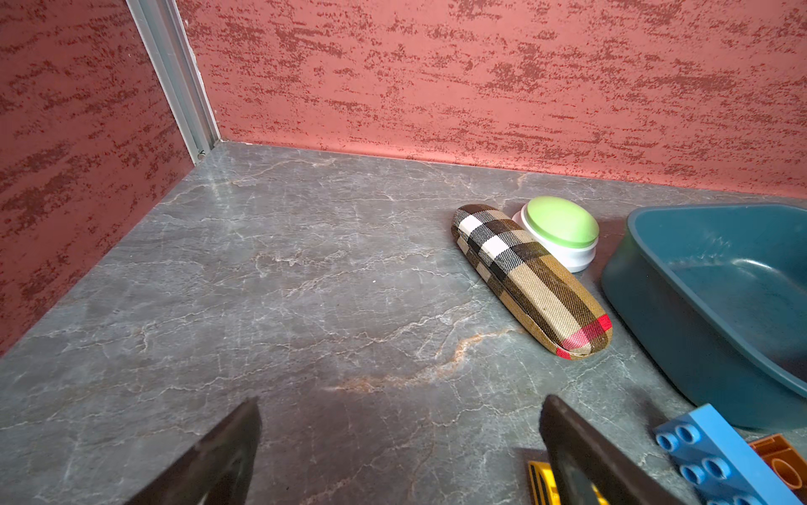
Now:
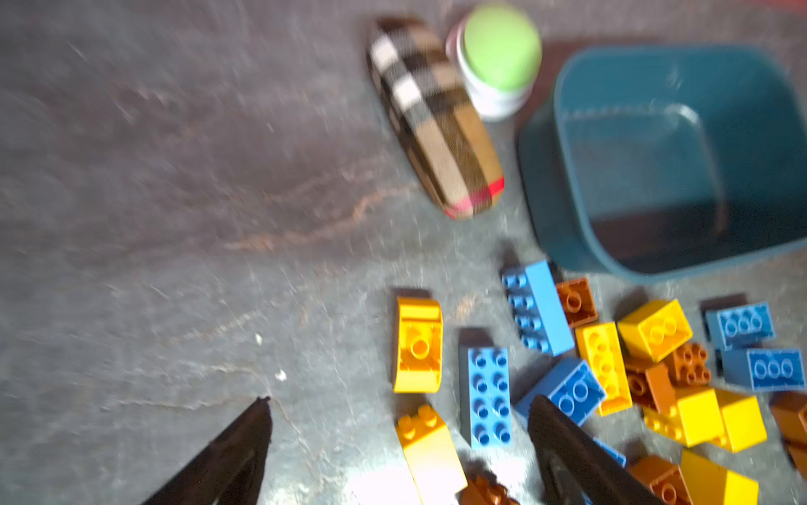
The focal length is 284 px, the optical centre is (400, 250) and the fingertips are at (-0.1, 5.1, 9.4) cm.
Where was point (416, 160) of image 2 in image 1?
[513, 302]
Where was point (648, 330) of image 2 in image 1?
out of view
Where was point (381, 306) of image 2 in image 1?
[508, 477]
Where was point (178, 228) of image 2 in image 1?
[280, 368]
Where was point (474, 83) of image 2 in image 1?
[547, 244]
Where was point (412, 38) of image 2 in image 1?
[489, 212]
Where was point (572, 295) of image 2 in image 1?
[778, 464]
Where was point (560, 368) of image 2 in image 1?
out of view
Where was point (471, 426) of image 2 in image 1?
out of view
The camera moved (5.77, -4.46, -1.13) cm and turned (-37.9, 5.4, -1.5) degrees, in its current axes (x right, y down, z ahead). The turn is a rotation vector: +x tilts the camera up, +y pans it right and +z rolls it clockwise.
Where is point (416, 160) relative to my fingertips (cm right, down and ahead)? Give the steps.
Match in image 1: (513, 302)
Lens distortion: small
Without the rotation = (513, 302) rotated by (37.9, -5.4, 1.5) degrees = (493, 107)
Disparity in x = 493 - 416 = 77 px
Pixels from centre = 493 - 400 = 93 px
Depth = (focal length · move right - pixels from centre · move ahead) / disparity = (284 · 5.77 - 93 · (-1.13)) / 77 = (1638.68 - (-105.09)) / 77 = 1743.77 / 77 = 22.6 cm
Right of the camera ≈ 1.3 cm
Down from the camera ≈ -6.7 cm
Offset = (right, down, depth) - fingertips = (1.3, -6.7, 22.6) - (-0.1, 5.1, 9.4) = (1.4, -11.8, 13.2) cm
Would the fingertips close on that exact spot? no
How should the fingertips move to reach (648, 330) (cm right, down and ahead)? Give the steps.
Match in image 1: out of view, so can't triangulate
Estimated depth ≈ 23.8 cm
Right of the camera ≈ 20.9 cm
Down from the camera ≈ 6.3 cm
Offset = (right, down, depth) - fingertips = (20.9, 6.3, 23.8) - (-0.1, 5.1, 9.4) = (21.0, 1.2, 14.4) cm
Would the fingertips close on that exact spot? no
